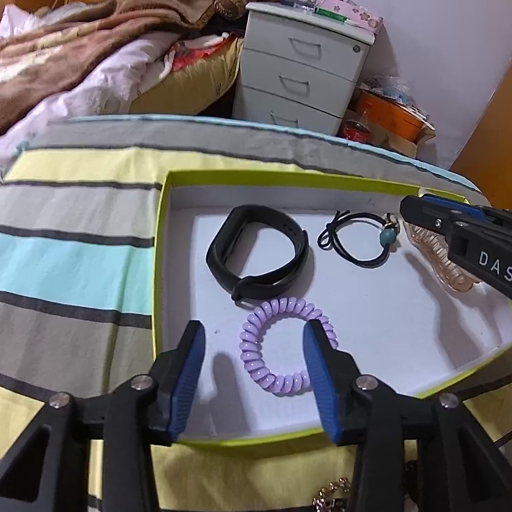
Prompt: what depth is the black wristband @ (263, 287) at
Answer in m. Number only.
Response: 0.148

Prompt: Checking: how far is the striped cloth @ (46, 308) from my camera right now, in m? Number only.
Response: 0.134

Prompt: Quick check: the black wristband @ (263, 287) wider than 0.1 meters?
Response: no

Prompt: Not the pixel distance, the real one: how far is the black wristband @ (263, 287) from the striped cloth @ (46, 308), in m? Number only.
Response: 0.128

